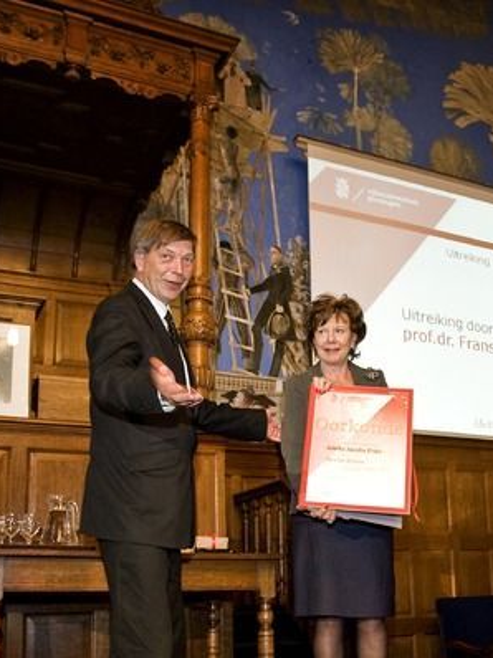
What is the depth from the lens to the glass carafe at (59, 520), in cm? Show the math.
Edges: (61, 494), (61, 545)
True size parallel to the image plane ≈ 22.3 cm
Size in the image = 545 - 494 = 51 px
Focal length ≈ 990 px
Distance = focal length * true size / size in the image = 990 * 22.3 / 51 = 432.9 cm
